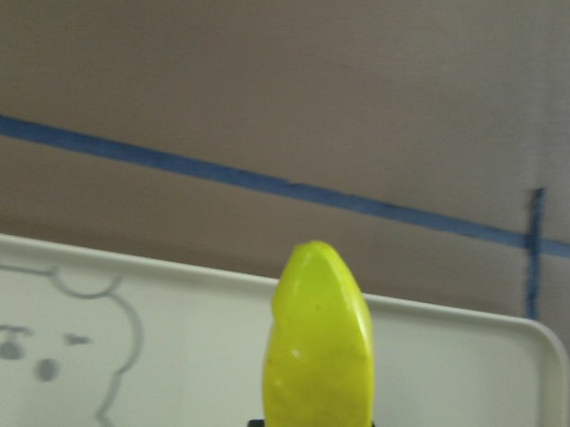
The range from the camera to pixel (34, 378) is 7.8 in.
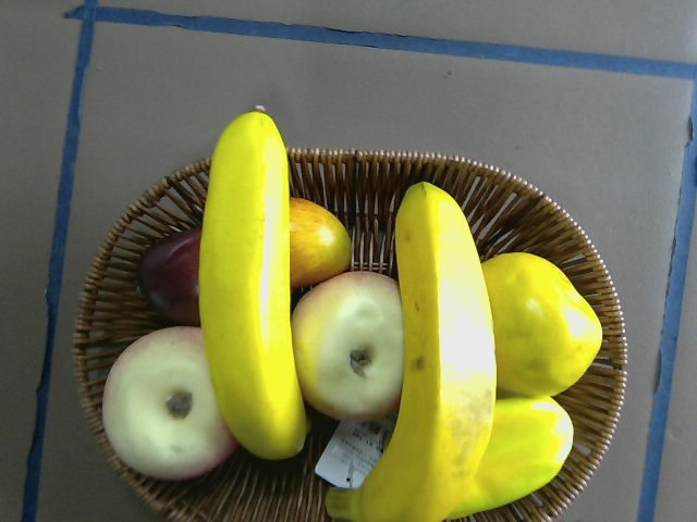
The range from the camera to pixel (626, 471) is 12.6 in.
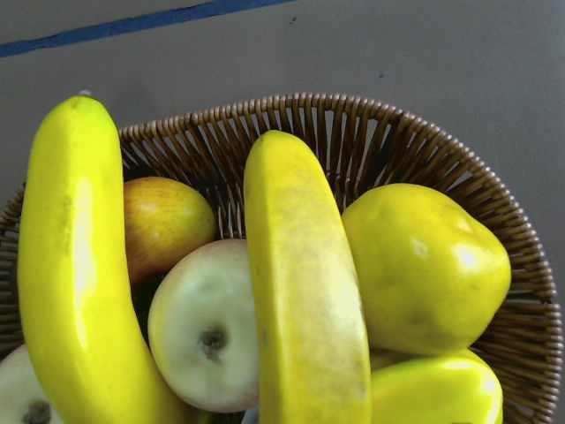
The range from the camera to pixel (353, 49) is 9.6 in.
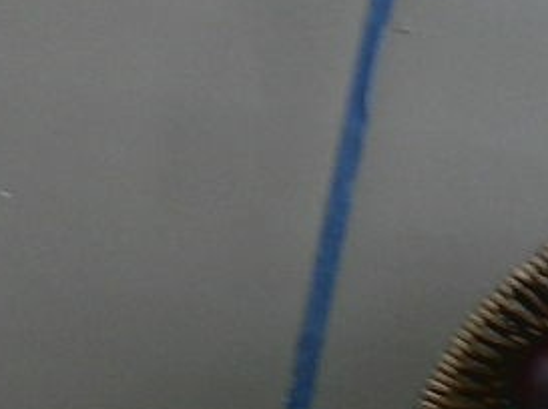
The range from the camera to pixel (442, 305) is 14.2 in.
